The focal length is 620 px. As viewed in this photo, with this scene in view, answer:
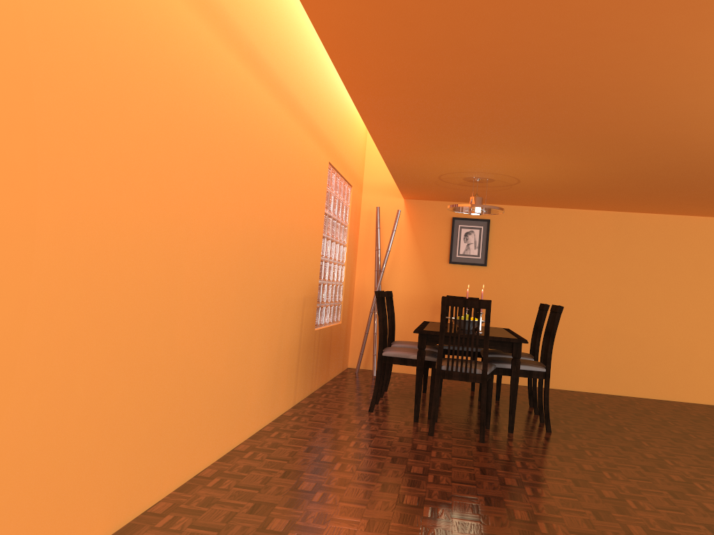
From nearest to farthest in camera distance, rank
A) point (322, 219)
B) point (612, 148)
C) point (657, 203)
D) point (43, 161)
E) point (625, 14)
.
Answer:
point (43, 161), point (625, 14), point (612, 148), point (322, 219), point (657, 203)

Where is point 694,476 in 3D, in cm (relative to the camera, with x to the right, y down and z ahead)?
(170, 105, 312)

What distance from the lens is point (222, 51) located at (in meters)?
2.45

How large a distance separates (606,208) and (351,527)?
4.50 meters

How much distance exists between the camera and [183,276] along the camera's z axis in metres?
2.25

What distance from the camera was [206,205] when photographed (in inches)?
95.0

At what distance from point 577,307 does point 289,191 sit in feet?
11.4

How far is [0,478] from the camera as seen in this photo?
54.9 inches

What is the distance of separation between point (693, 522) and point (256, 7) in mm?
2836

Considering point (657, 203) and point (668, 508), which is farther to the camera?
point (657, 203)

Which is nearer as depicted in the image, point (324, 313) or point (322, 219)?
point (322, 219)

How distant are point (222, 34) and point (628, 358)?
4837 millimetres

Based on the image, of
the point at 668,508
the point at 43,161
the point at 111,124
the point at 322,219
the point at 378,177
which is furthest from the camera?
the point at 378,177

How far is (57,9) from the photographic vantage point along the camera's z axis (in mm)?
1464

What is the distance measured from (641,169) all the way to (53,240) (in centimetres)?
361

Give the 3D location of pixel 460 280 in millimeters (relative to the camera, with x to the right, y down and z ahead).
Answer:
(1007, 125, 6013)

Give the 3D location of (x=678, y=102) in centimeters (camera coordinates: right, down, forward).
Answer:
(137, -71, 264)

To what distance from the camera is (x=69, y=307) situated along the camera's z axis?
1.60 m

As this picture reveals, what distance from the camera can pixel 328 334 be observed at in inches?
197

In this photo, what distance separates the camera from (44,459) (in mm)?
1543

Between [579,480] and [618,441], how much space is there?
3.51 feet

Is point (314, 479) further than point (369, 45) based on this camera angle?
Yes

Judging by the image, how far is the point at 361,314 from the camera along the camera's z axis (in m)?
6.15
